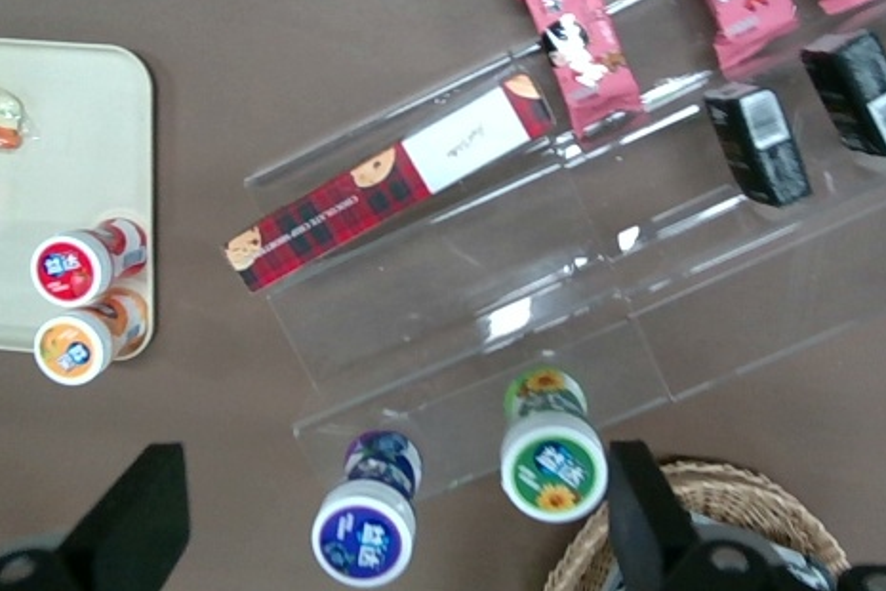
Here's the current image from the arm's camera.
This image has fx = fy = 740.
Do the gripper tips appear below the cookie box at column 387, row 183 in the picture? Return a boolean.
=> True
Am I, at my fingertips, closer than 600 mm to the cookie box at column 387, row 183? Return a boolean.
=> True
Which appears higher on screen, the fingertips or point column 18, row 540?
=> The fingertips
